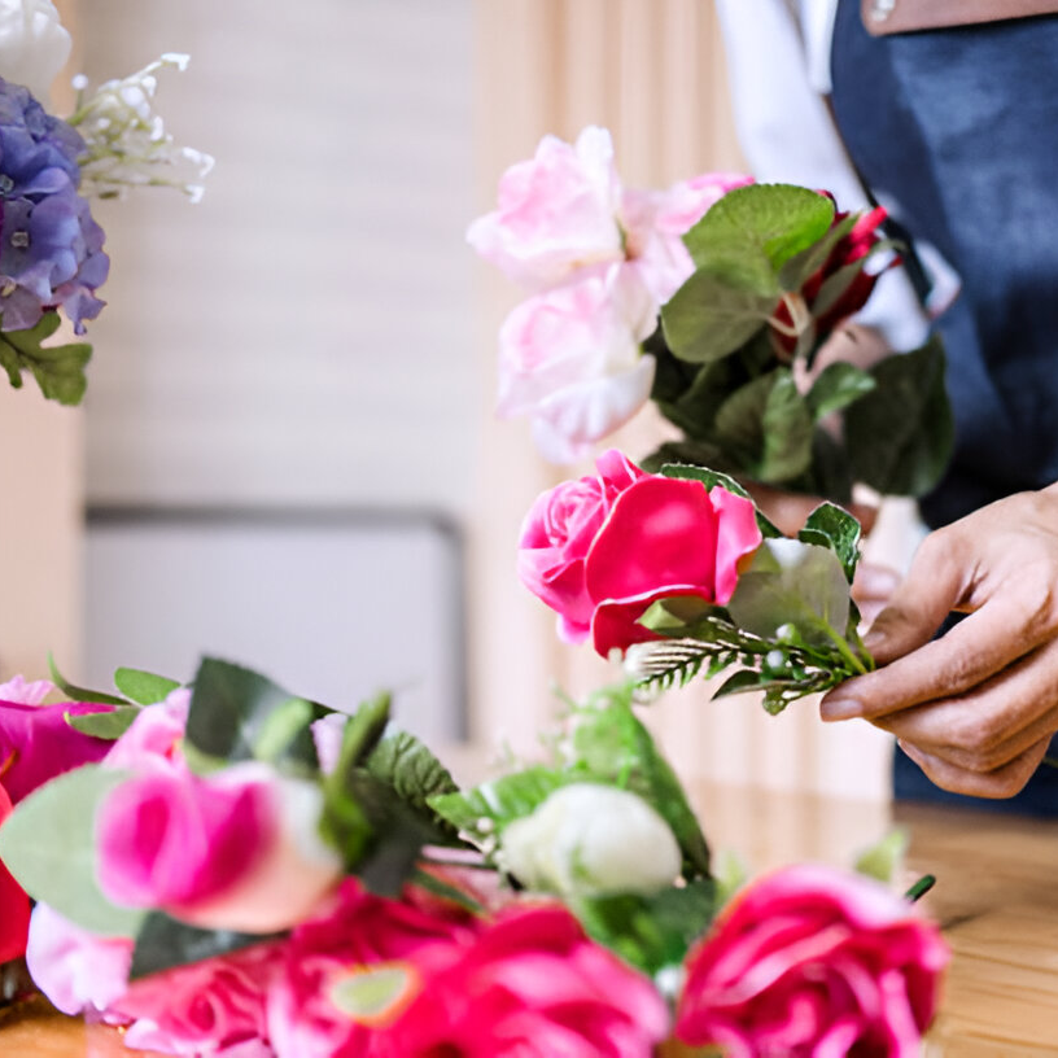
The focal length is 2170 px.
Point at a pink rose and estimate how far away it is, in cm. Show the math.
Pixel: (215, 849)
Opposite edges: (95, 830), (340, 861)
Size in the image = √((340 - 95)² + (861 - 830)²) = 247 px
Real size ≈ 6.3 cm
Distance from the camera = focal length × real size / size in the image = 2170 × 6.3 / 247 = 55.3 cm
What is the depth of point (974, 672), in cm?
76.8
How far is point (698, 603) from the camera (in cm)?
71.4
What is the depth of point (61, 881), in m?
0.586
